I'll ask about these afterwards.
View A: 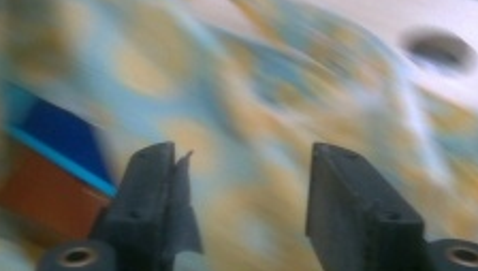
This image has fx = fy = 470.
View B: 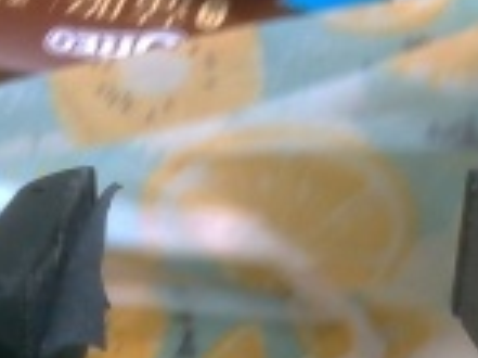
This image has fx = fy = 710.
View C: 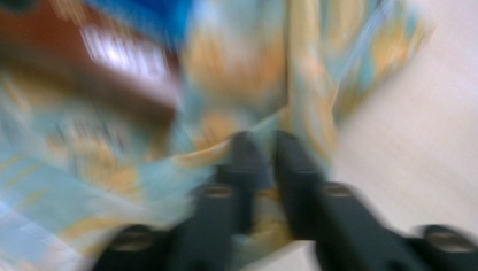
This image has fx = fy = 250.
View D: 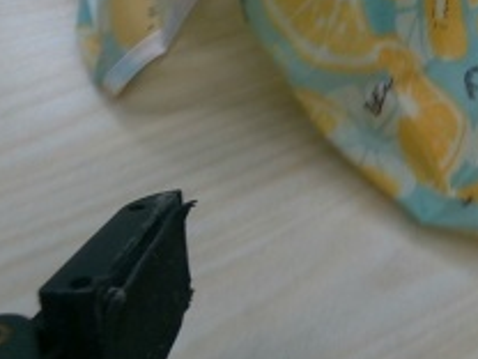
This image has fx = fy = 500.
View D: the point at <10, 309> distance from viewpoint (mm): 154
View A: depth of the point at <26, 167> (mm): 240
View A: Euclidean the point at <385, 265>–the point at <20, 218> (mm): 213
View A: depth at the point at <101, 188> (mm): 228
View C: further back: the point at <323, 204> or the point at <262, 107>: point at <262, 107>
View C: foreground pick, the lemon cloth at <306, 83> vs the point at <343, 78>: lemon cloth at <306, 83>
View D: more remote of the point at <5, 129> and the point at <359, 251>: point at <5, 129>
